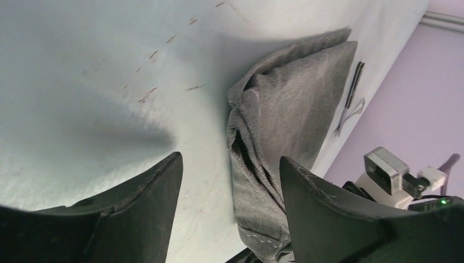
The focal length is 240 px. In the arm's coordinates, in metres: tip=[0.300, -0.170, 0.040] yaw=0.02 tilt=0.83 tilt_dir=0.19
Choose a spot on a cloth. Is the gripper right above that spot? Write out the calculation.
Cloth: at (284, 98)
Where the gripper would land: (196, 136)
Gap right in the picture ≈ 0.091 m
Gap up in the picture ≈ -0.009 m (measured in the arm's xy plane; from this camera angle, the point appears above the landing spot)
Picture right, in the arm's axes = (cos(yaw), sin(yaw)) = (cos(0.02), sin(0.02)) = (1.000, 0.020)
Picture up, in the arm's axes = (-sin(yaw), cos(yaw)) = (-0.020, 1.000)
Move = gap right × picture right + gap up × picture up = 0.091 × (1.000, 0.020) + (-0.009) × (-0.020, 1.000) = (0.091, -0.007) m
New position = tip + move = (0.300, -0.170) + (0.091, -0.007) = (0.391, -0.177) m
Distance to move = √(0.091² + (-0.007)²) = 0.091 m
Lined up (within 0.02 m)? 0.091 ≥ 0.02, so no
